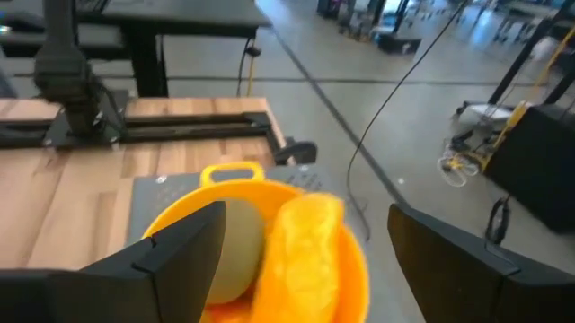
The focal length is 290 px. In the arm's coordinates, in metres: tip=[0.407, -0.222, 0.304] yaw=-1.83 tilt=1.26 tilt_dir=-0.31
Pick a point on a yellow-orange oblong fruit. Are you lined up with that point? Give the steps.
Yellow-orange oblong fruit: at (304, 251)
Going straight down, the gripper lands at: (279, 318)
Error right in the picture ~ 0.013 m
Error up in the picture ~ 0.034 m
Picture right, in the arm's axes = (cos(yaw), sin(yaw)) = (cos(-1.83), sin(-1.83)) = (-0.256, -0.967)
Picture up, in the arm's axes = (-sin(yaw), cos(yaw)) = (0.967, -0.256)
Move = error right * picture right + error up * picture up = 0.013 * (-0.256, -0.967) + 0.034 * (0.967, -0.256) = (0.030, -0.021) m
Target = tip + move = (0.407, -0.222) + (0.030, -0.021) = (0.437, -0.243) m
Length of the move = sqrt(0.030**2 + (-0.021)**2) = 0.037 m
Lined up (within 0.02 m)? 0.037 >= 0.02, so no
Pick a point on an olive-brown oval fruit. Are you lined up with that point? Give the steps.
Olive-brown oval fruit: at (235, 250)
Going straight down, the gripper lands at: (279, 318)
Error right in the picture ~ -0.031 m
Error up in the picture ~ 0.049 m
Picture right, in the arm's axes = (cos(yaw), sin(yaw)) = (cos(-1.83), sin(-1.83)) = (-0.256, -0.967)
Picture up, in the arm's axes = (-sin(yaw), cos(yaw)) = (0.967, -0.256)
Move = error right * picture right + error up * picture up = -0.031 * (-0.256, -0.967) + 0.049 * (0.967, -0.256) = (0.055, 0.017) m
Target = tip + move = (0.407, -0.222) + (0.055, 0.017) = (0.462, -0.205) m
Length of the move = sqrt(0.055**2 + 0.017**2) = 0.058 m
Lined up (within 0.02 m)? 0.058 >= 0.02, so no
